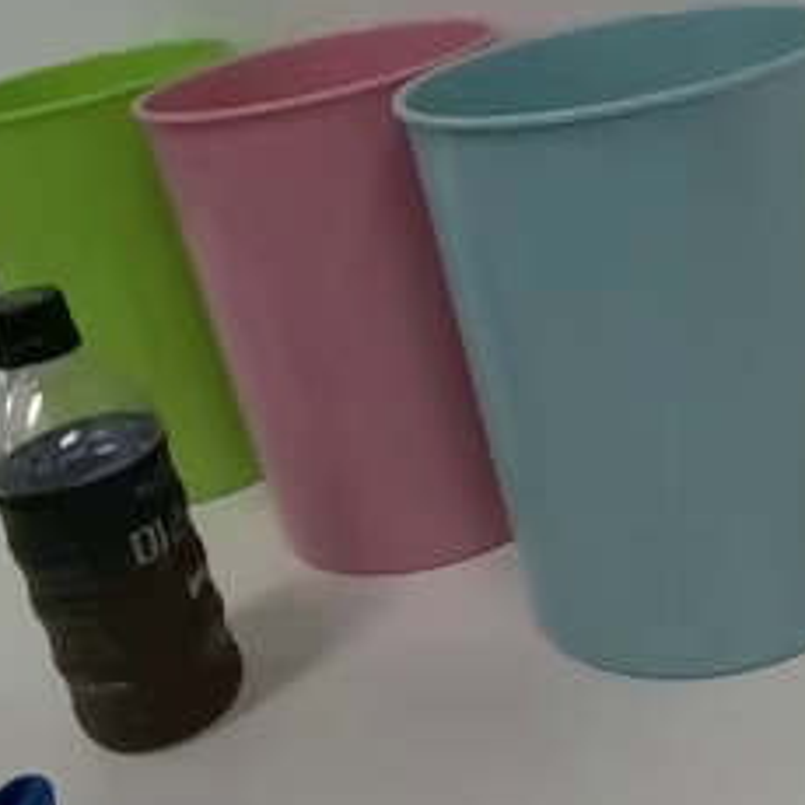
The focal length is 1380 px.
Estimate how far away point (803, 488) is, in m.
0.501
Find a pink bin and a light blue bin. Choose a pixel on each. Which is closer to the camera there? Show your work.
Pink bin: pixel (302, 211), depth ≈ 56.0 cm
Light blue bin: pixel (652, 281), depth ≈ 45.4 cm
Compare the depths: 45.4 < 56.0
Closer to the camera: light blue bin
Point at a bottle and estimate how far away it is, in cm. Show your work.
Position in the image: (92, 498)
Edge pixels: (10, 296), (184, 735)
Size in pixels = sqrt((184 - 10)^2 + (735 - 296)^2) = 472 px
Actual size ≈ 18.4 cm
Depth = focal length * actual size / size in pixels = 1380 * 18.4 / 472 = 53.8 cm
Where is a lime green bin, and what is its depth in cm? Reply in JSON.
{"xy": [68, 173], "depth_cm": 66.2}
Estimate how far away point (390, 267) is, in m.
0.574
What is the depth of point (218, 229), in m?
0.579
